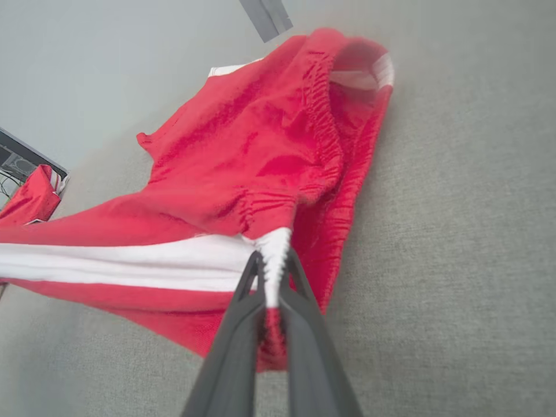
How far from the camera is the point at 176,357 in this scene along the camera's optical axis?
0.182m

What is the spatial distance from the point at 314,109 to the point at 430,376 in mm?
161

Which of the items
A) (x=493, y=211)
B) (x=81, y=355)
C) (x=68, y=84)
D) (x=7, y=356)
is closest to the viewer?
(x=493, y=211)

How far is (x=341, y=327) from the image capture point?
0.456 feet

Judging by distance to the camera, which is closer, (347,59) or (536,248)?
(536,248)

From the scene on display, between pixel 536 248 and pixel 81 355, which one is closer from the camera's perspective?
pixel 536 248

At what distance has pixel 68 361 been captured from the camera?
24.6 cm

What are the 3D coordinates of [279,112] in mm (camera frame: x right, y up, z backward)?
(1, 74, -226)

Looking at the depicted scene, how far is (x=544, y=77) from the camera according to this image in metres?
0.153

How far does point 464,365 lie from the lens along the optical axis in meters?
0.108

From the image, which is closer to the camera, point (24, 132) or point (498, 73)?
point (498, 73)

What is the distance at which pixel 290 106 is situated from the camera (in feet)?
0.704

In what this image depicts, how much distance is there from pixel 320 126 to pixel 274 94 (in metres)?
0.059

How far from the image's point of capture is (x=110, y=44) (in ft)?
2.356

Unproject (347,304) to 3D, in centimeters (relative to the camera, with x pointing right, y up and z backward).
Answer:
(3.5, -4.9, -14.3)

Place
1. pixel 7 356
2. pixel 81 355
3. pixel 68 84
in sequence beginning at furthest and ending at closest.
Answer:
pixel 68 84 → pixel 7 356 → pixel 81 355

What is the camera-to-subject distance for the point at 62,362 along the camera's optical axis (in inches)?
9.83

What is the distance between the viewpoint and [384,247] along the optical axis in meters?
0.148

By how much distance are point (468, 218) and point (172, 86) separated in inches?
32.82

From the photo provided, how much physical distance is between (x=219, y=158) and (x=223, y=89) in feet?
0.265

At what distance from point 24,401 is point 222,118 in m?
0.349

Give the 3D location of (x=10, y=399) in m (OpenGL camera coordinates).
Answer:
(-0.290, -0.206, -0.271)

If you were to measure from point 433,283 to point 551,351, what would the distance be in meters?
0.045
